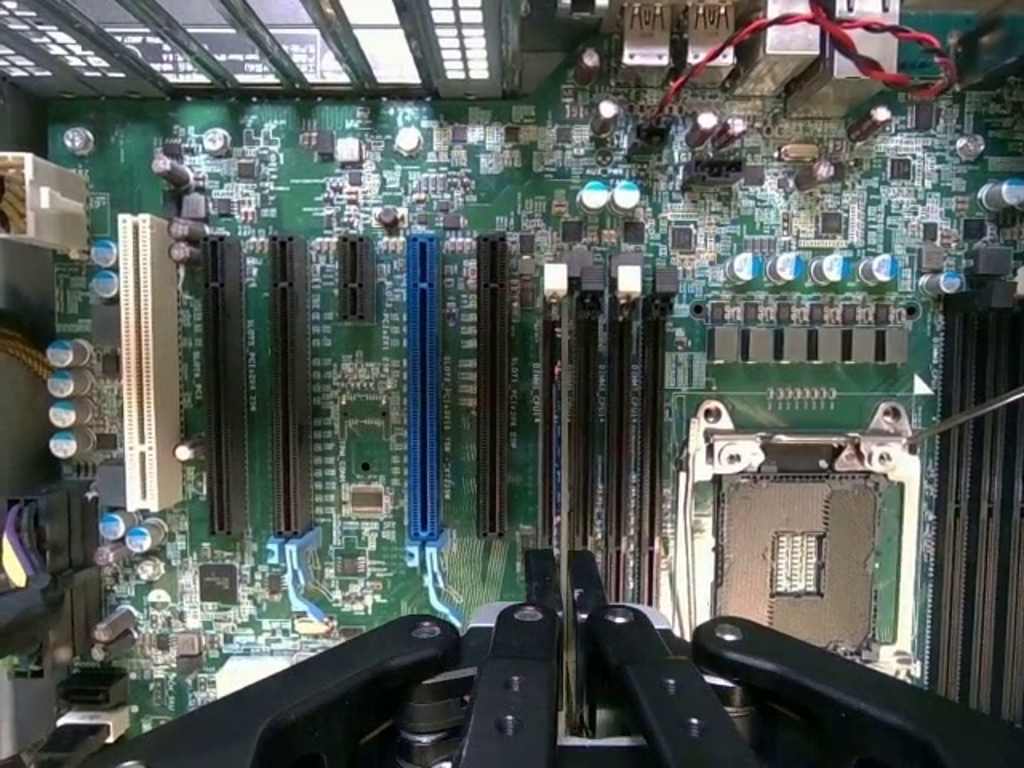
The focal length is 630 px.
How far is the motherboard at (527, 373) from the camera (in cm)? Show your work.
Real size ≈ 27.1 cm
Opposite edges: (57, 402), (942, 349)
Apparent size = √((942 − 57)² + (402 − 349)²) = 887 px
Distance from the camera = focal length × real size / apparent size = 630 × 27.1 / 887 = 19.2 cm
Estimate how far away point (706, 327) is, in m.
0.194
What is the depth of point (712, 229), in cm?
19.2
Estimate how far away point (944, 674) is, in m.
0.198
